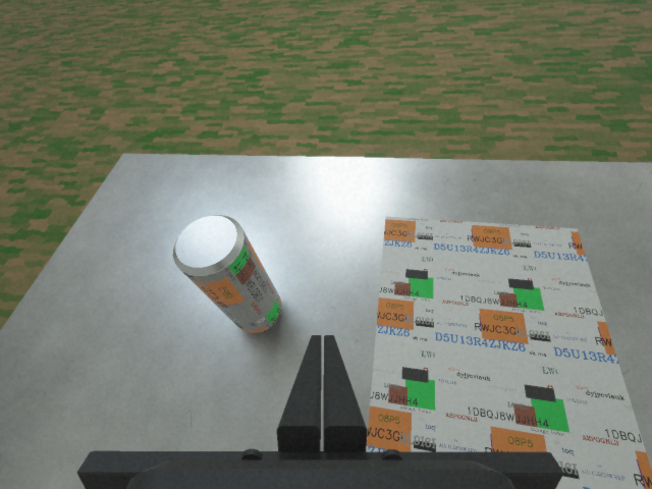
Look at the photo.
What's the depth of the spot at column 381, row 57 in this frame?
Around 1833 mm
From this vantage point, how far off is the spot at column 396, row 3?
Around 2190 mm
how much further is the spot at column 488, row 372 than the can at column 228, row 271 from the cam
Around 59 mm
Which is farther from the spot the photo was taken from, the spot at column 591, row 361 or the spot at column 57, row 86?
The spot at column 57, row 86
checking depth order, the spot at column 582, row 388 or the spot at column 187, row 352 nearer the camera?
The spot at column 582, row 388
So how far is the spot at column 582, row 388 from the can at column 228, row 271?
Around 308 mm
So how far is the spot at column 488, row 372 from the spot at column 57, row 86?
Around 2810 mm
